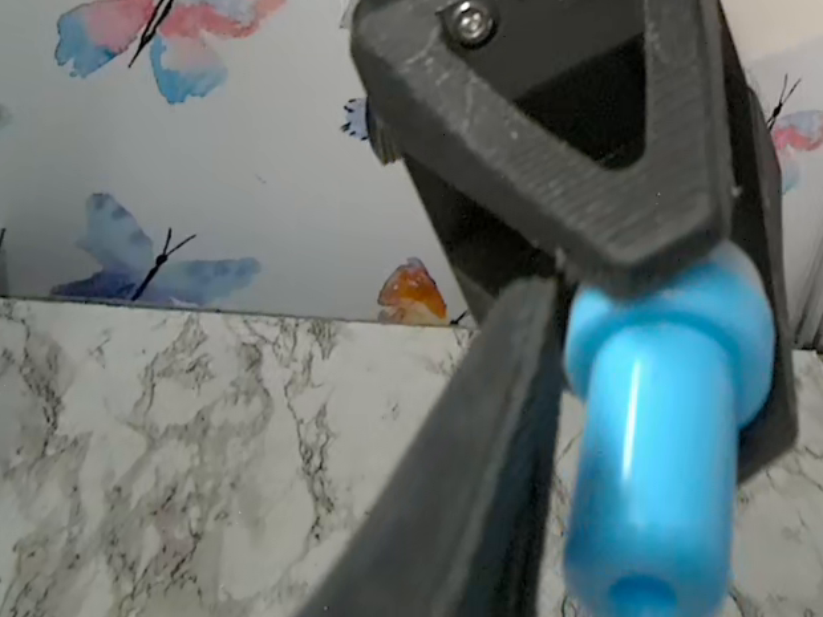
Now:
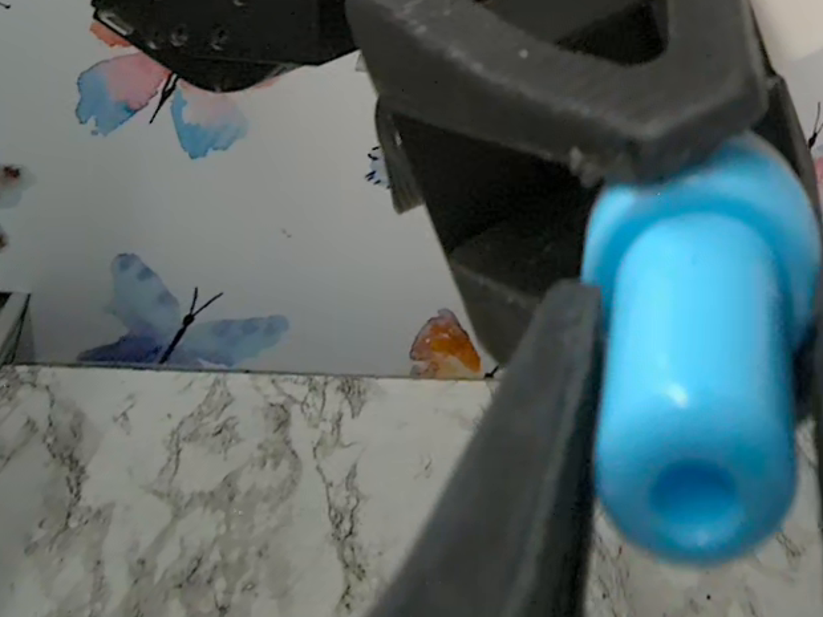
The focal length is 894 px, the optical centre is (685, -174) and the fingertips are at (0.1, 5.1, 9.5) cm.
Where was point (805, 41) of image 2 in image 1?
[775, 45]
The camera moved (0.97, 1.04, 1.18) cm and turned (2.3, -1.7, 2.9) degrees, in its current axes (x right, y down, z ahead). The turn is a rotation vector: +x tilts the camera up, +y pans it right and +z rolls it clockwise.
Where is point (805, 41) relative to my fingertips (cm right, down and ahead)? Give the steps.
In image 1: (775, 45)
Lens distortion: small
Corrected for the turn = (775, 45) rotated by (-2.3, 1.7, -2.9) degrees = (815, 79)
Disparity in y = 79 - 41 = 38 px
Pixels from centre = 79 - (-174) = 253 px
Depth = (focal length * move down - pixels from centre * move ahead) / disparity = (894 * 1.04 - 253 * 1.18) / 38 = (929.76 - 298.54) / 38 = 631.22 / 38 = 16.6 cm
Right of the camera: about 2.2 cm
Down from the camera: about 3.7 cm
Offset = (right, down, depth) - fingertips = (2.2, 3.7, 16.6) - (0.1, 5.1, 9.5) = (2.1, -1.4, 7.1) cm
Between the fingers? no
